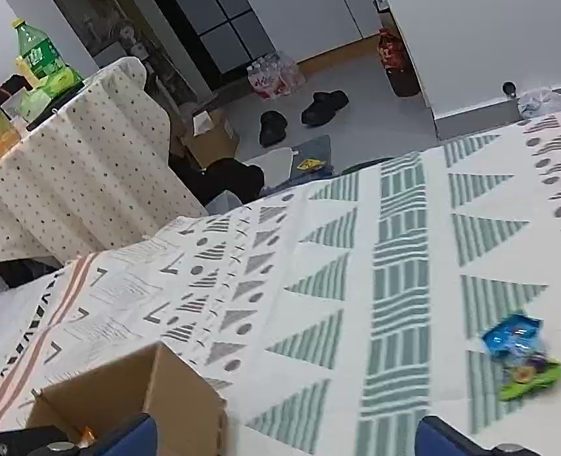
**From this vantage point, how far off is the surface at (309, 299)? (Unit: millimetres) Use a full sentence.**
Measured from the camera, the surface at (309, 299) is 482 mm away.

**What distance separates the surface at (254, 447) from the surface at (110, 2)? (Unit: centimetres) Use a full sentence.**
Between the surface at (254, 447) and the surface at (110, 2), the distance is 336.6 cm.

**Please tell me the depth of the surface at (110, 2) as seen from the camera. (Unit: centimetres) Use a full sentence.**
From where the picture was taken, the surface at (110, 2) is about 299.1 cm away.

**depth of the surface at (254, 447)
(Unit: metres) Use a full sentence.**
From the lens, the surface at (254, 447) is about 0.356 m away.

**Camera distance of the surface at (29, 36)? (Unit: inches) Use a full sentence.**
The surface at (29, 36) sits 38.7 in from the camera.

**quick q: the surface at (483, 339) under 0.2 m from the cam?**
no

